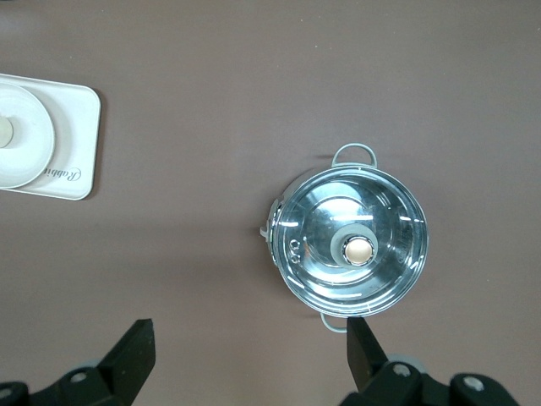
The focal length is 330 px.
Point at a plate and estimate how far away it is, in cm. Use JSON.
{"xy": [25, 156], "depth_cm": 63.4}
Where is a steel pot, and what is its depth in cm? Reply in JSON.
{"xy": [344, 233], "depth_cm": 47.9}
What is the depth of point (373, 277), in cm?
58.3
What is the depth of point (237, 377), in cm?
67.0
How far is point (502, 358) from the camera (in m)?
0.66
